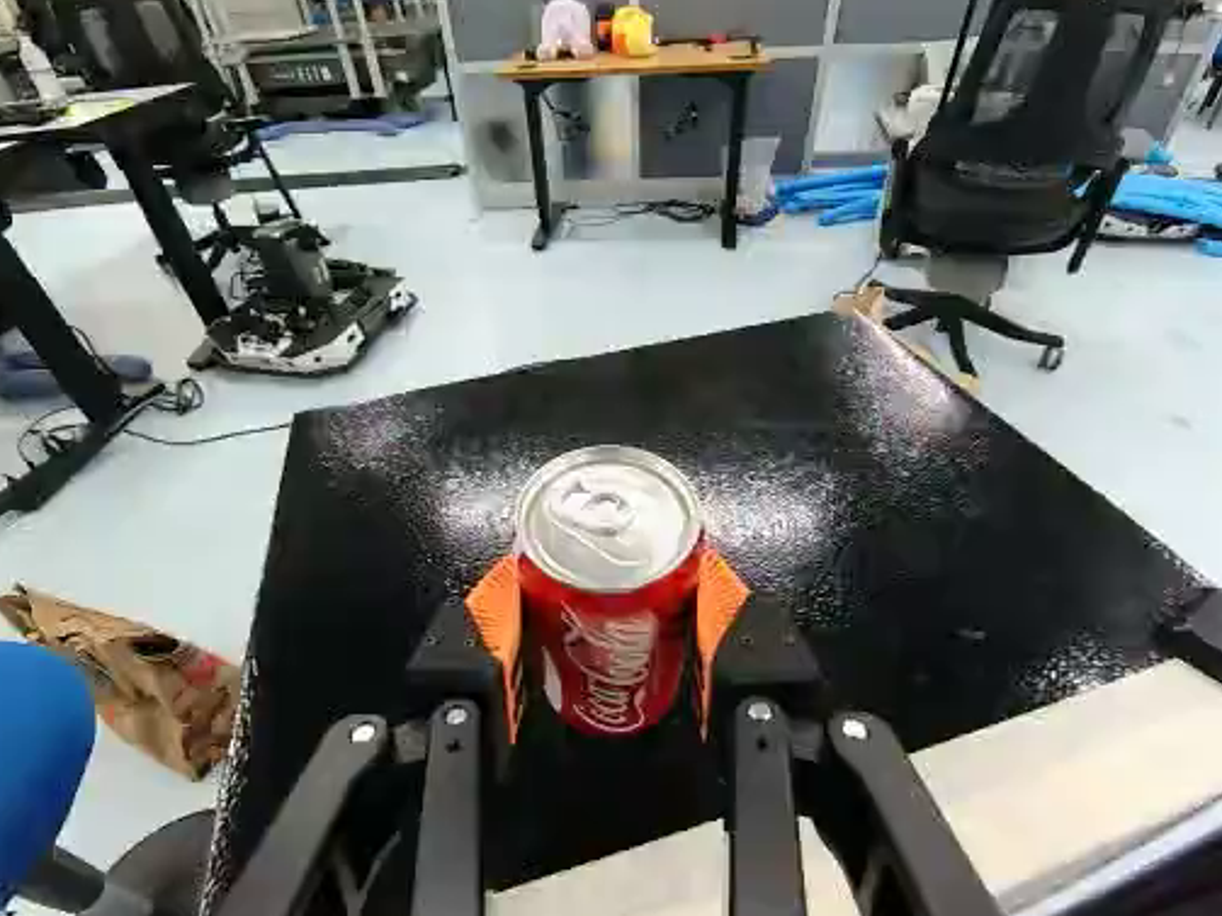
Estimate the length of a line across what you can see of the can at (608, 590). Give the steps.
Real size ≈ 4.8 cm
Edge pixels: (523, 590), (693, 590)
Apparent size = 693 − 523 = 170 px
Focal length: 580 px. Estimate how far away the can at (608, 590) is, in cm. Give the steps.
Depth = focal length × real size ÷ apparent size = 580 × 4.8 ÷ 170 = 16.4 cm
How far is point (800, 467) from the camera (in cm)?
35.7
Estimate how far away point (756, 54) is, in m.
2.191
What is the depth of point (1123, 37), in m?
1.209
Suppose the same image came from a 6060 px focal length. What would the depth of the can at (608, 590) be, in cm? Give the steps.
Depth = focal length × real size ÷ apparent size = 6060 × 4.8 ÷ 170 = 171.1 cm
